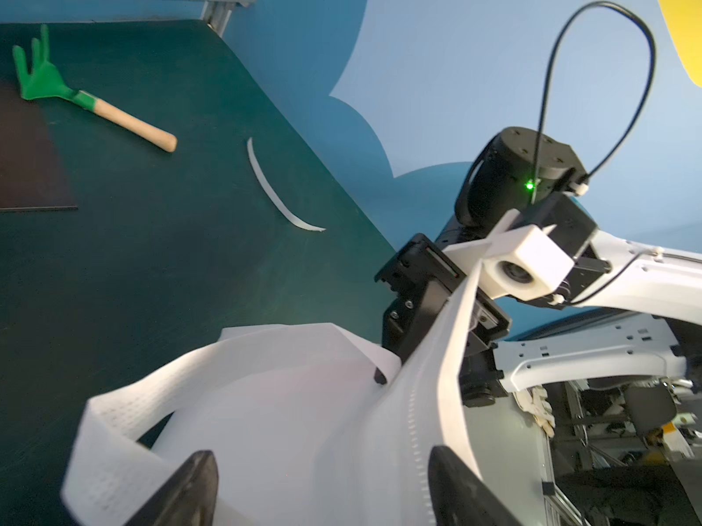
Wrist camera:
closer: the dark base plate at 1,183 or the green hand rake at 47,82: the dark base plate
closer: the white strip at 285,210 or the point at 419,189: the white strip at 285,210
closer: the point at 115,47 or the point at 334,148: the point at 115,47
closer: the point at 520,57 or the point at 516,448: the point at 520,57
closer: the point at 477,112 or the point at 87,95: the point at 87,95
